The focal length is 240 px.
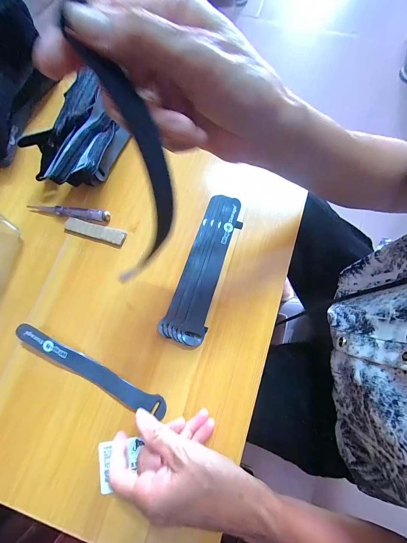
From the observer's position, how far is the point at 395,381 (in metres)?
0.225

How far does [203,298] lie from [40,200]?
0.282 m

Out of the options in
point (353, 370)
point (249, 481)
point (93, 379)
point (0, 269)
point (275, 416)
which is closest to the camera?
point (249, 481)

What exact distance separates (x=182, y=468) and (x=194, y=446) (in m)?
0.019

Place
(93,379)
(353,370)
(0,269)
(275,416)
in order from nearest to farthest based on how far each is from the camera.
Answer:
(353,370), (93,379), (0,269), (275,416)

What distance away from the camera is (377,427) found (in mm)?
219

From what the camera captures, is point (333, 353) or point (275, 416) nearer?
point (333, 353)

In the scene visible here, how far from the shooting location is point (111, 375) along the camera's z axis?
0.293 meters

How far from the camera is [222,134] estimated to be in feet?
0.507

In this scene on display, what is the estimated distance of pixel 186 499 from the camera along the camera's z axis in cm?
19.3

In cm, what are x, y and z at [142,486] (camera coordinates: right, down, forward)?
(-5.1, 18.0, 20.5)

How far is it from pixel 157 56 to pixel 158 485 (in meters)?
0.290

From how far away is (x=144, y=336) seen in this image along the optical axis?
12.15 inches

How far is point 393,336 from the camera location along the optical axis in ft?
0.791

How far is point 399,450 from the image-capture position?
0.198 meters

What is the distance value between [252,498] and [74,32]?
0.314 metres

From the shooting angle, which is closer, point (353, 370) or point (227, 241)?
point (353, 370)

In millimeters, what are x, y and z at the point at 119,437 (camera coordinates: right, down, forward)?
(-88, 174, 255)

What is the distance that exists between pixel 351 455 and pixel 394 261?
229 millimetres

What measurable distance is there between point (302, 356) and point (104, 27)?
492mm

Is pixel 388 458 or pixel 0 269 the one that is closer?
pixel 388 458

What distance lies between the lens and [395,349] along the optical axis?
232 millimetres

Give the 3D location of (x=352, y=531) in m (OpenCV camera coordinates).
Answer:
(0.136, 0.237, 0.223)
